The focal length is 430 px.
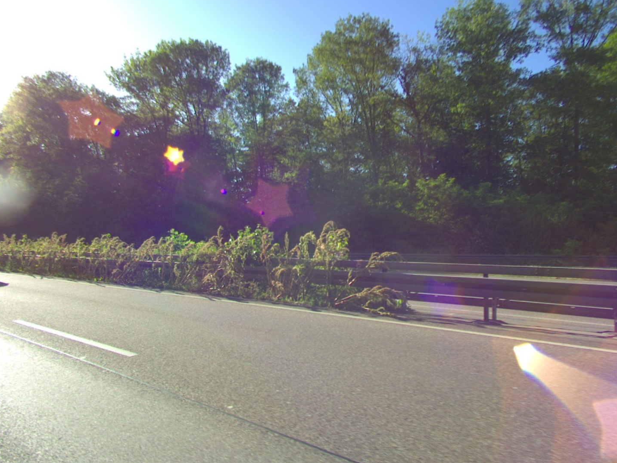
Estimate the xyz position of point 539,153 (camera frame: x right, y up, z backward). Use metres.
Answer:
(20.99, 6.84, -39.42)

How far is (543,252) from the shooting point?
31.9 metres

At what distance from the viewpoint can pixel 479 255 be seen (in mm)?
31728

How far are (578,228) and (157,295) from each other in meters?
32.6

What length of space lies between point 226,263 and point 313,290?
2.34 metres

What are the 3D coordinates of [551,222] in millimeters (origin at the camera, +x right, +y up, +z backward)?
(18191, 674, -32608)

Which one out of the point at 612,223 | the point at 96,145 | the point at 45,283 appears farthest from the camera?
the point at 96,145

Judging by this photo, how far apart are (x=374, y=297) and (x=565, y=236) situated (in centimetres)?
2816

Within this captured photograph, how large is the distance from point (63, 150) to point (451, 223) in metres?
57.3

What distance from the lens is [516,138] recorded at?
47.6m

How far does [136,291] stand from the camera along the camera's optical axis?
11988 millimetres

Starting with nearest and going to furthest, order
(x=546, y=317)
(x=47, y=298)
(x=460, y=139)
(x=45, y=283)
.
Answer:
1. (x=546, y=317)
2. (x=47, y=298)
3. (x=45, y=283)
4. (x=460, y=139)

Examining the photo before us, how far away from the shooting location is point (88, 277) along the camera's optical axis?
1559 centimetres

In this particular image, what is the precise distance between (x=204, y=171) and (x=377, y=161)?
814 inches

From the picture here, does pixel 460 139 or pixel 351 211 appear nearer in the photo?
pixel 351 211

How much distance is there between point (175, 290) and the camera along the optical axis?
1164 centimetres

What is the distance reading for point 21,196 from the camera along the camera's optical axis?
56.6 m

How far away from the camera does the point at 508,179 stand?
5842 cm

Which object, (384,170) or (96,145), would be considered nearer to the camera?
(384,170)

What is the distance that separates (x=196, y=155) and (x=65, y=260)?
125ft

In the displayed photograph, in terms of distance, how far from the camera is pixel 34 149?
69.7 m

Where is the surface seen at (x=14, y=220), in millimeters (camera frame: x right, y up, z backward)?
(-38620, 1447, -55694)

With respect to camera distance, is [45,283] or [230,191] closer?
[45,283]
